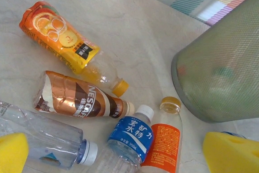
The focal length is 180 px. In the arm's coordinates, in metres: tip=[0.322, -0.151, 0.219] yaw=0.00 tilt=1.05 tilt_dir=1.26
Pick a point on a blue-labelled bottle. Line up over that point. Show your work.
Blue-labelled bottle: at (127, 135)
Going straight down, the gripper lands at: (53, 160)
Offset right in the picture ≈ 0.095 m
Offset up in the picture ≈ 0.034 m
Picture right, in the arm's axes = (cos(yaw), sin(yaw)) = (cos(0.00), sin(0.00)) = (1.000, 0.000)
Picture up, in the arm's axes = (-sin(yaw), cos(yaw)) = (0.000, 1.000)
Move = offset right × picture right + offset up × picture up = 0.095 × (1.000, 0.000) + 0.034 × (0.000, 1.000) = (0.095, 0.034) m
Target = tip + move = (0.322, -0.151) + (0.095, 0.034) = (0.417, -0.117) m
Length of the move = √(0.095² + 0.034²) = 0.101 m
Lined up before moving (within 0.02 m)? 0.101 ≥ 0.02, so no
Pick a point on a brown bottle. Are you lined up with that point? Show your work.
Brown bottle: at (78, 99)
Going straight down, the gripper lands at: (53, 160)
Offset right in the picture ≈ 0.018 m
Offset up in the picture ≈ 0.075 m
Picture right, in the arm's axes = (cos(yaw), sin(yaw)) = (cos(0.00), sin(0.00)) = (1.000, 0.000)
Picture up, in the arm's axes = (-sin(yaw), cos(yaw)) = (0.000, 1.000)
Move = offset right × picture right + offset up × picture up = 0.018 × (1.000, 0.000) + 0.075 × (0.000, 1.000) = (0.018, 0.075) m
Target = tip + move = (0.322, -0.151) + (0.018, 0.075) = (0.340, -0.076) m
Length of the move = √(0.018² + 0.075²) = 0.077 m
Lined up (within 0.02 m)? 0.077 ≥ 0.02, so no
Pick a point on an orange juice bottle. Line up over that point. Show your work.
Orange juice bottle: at (58, 35)
Going straight down, the gripper lands at: (53, 160)
Offset right in the picture ≈ -0.025 m, after correcting for the viewing angle (in raw pixels, the point is right of the landing spot)
Offset up in the picture ≈ 0.174 m
Picture right, in the arm's axes = (cos(yaw), sin(yaw)) = (cos(0.00), sin(0.00)) = (1.000, 0.000)
Picture up, in the arm's axes = (-sin(yaw), cos(yaw)) = (0.000, 1.000)
Move = offset right × picture right + offset up × picture up = -0.025 × (1.000, 0.000) + 0.174 × (0.000, 1.000) = (-0.025, 0.174) m
Target = tip + move = (0.322, -0.151) + (-0.025, 0.174) = (0.297, 0.023) m
Length of the move = √((-0.025)² + 0.174²) = 0.176 m
Lined up before moving (within 0.02 m)? 0.176 ≥ 0.02, so no
